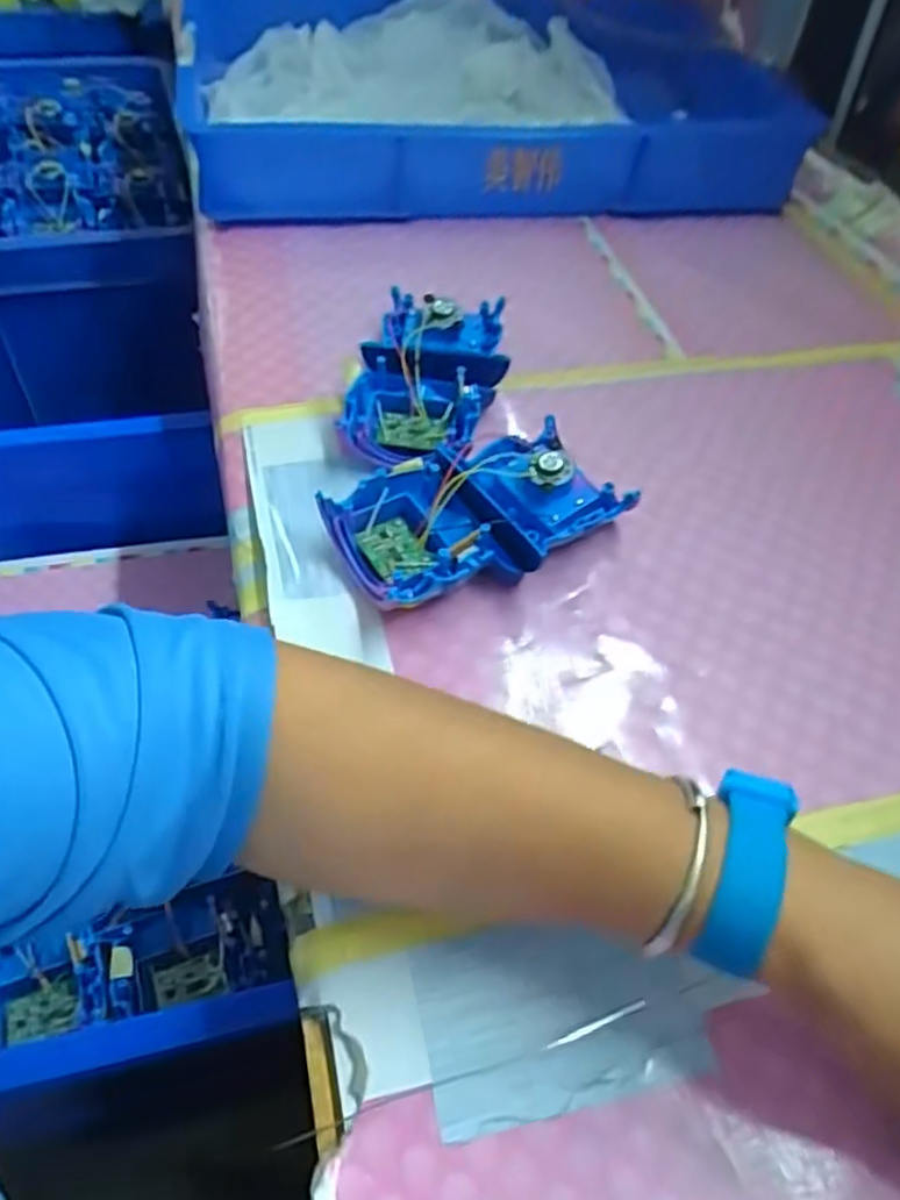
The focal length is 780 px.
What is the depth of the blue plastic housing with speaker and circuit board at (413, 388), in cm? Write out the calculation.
Opposite edges: (394, 287), (394, 466)
Actual size ≈ 11.6 cm
Apparent size = 466 − 287 = 179 px
Depth = focal length × actual size ÷ apparent size = 780 × 11.6 ÷ 179 = 50.5 cm
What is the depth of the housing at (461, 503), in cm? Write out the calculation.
Opposite edges: (357, 583), (640, 492)
Actual size ≈ 16.7 cm
Apparent size = √((640 − 357)² + (583 − 492)²) = 297 px
Depth = focal length × actual size ÷ apparent size = 780 × 16.7 ÷ 297 = 43.9 cm
